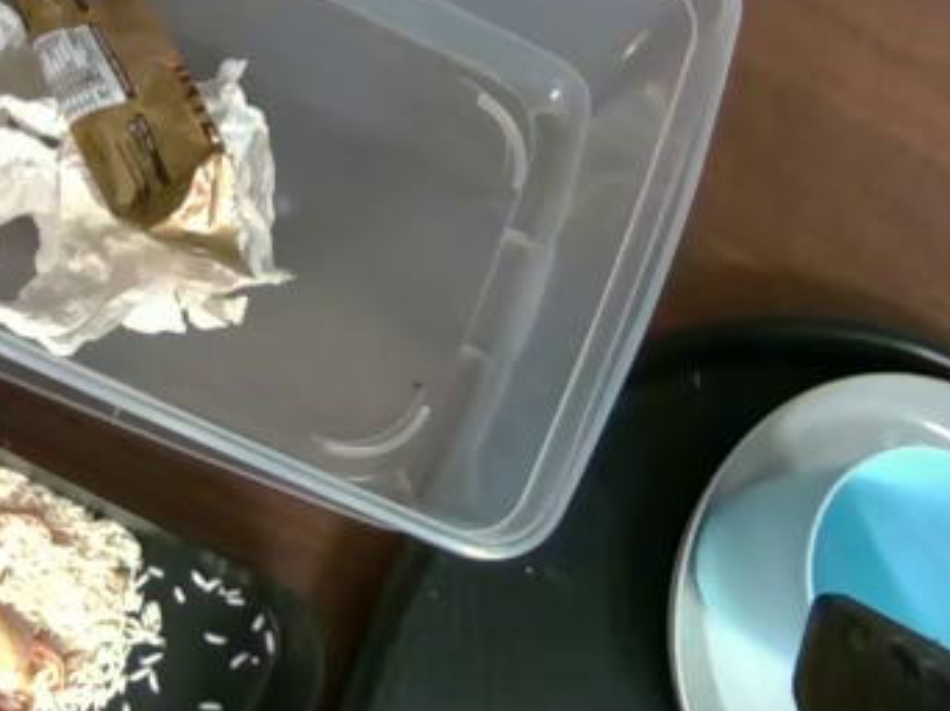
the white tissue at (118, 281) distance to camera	263 millimeters
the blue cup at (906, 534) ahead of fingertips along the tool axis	157 millimeters
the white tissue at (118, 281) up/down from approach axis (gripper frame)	31 millimeters down
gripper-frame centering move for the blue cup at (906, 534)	172 millimeters right and 112 millimeters down
